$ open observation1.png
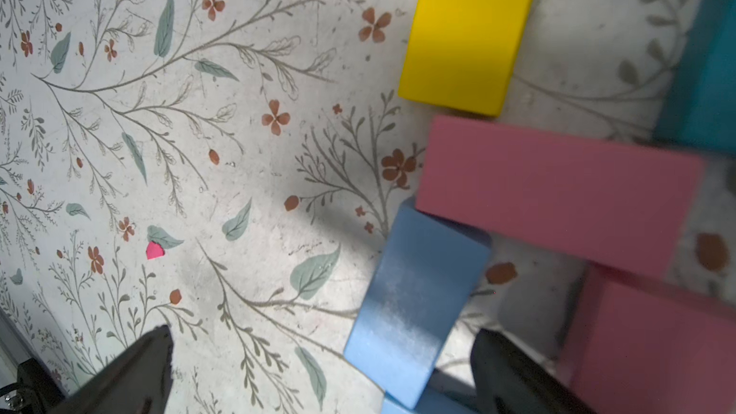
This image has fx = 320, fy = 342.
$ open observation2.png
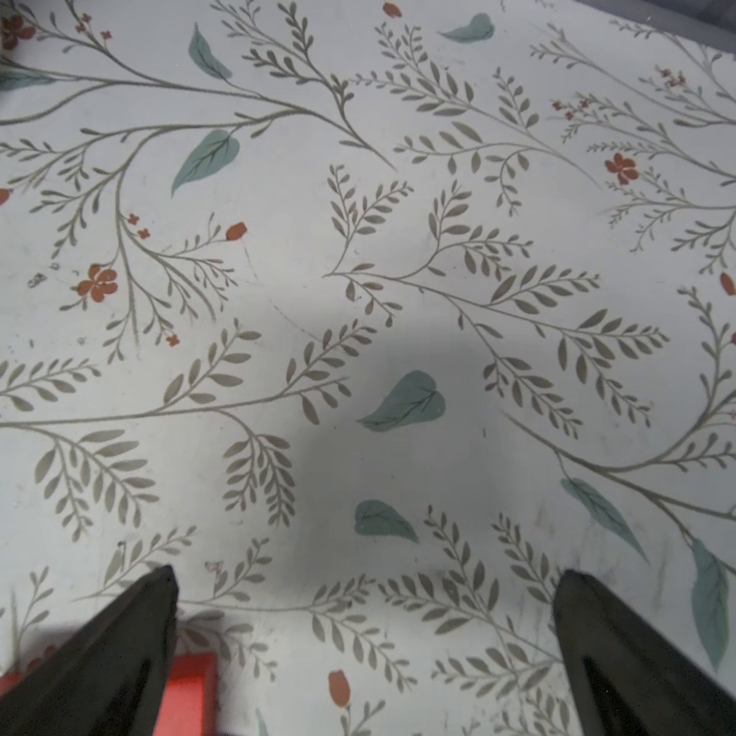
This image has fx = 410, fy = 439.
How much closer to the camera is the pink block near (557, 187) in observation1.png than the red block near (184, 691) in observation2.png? 2.8 cm
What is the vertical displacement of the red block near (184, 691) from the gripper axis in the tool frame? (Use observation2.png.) Down 3.8 cm
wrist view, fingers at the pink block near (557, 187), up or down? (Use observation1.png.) Up
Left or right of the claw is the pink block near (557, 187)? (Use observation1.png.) Right
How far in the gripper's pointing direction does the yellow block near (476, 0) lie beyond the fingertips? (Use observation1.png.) 3.7 cm
